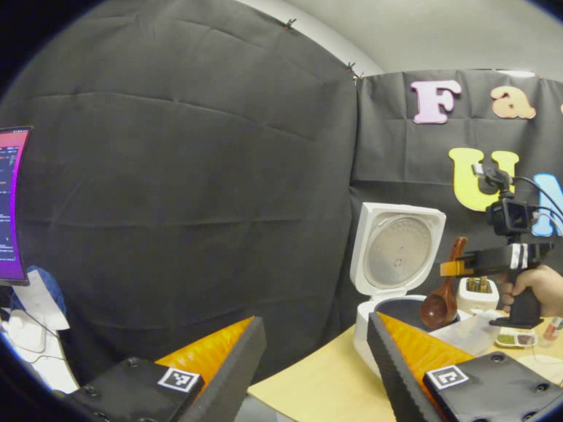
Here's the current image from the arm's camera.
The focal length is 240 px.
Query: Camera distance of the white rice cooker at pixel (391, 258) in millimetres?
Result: 531 millimetres
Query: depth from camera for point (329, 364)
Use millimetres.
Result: 455 millimetres
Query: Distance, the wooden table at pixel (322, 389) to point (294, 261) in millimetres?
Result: 662 millimetres
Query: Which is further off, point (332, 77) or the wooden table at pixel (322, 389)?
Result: point (332, 77)
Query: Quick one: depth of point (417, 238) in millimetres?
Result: 521 millimetres
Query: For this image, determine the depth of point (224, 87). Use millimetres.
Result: 710 millimetres
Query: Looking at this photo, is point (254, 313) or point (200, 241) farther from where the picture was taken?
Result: point (254, 313)
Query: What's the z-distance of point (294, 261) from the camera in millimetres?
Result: 996 millimetres
